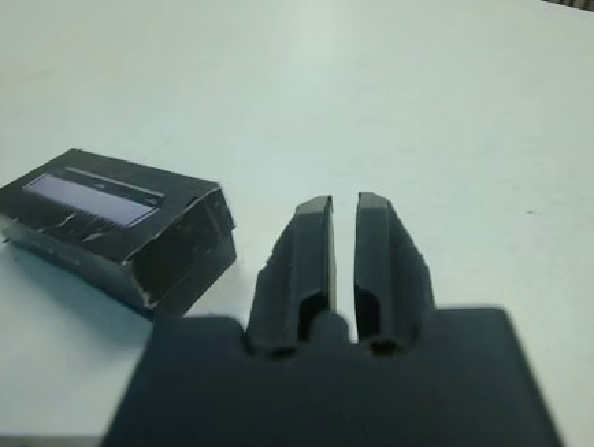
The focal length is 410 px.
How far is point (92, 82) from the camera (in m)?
0.337
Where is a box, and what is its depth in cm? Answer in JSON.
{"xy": [144, 232], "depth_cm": 16.5}
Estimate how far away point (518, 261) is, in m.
0.223
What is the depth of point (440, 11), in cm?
50.0
